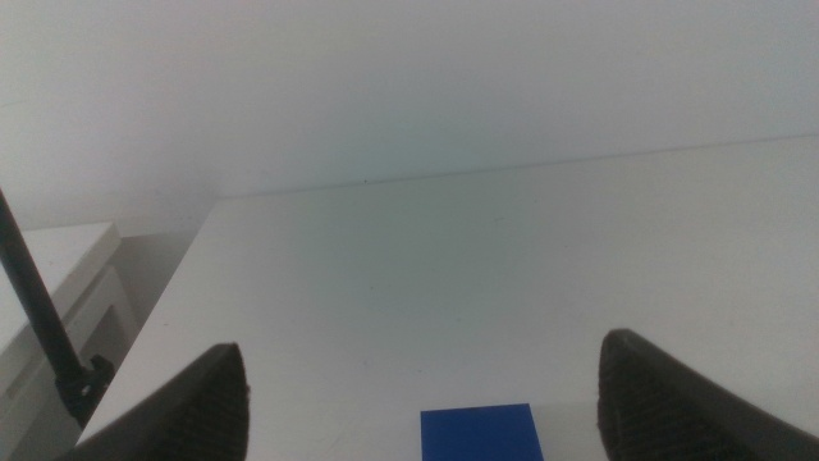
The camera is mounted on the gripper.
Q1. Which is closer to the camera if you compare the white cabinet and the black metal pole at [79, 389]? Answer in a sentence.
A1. The black metal pole is nearer.

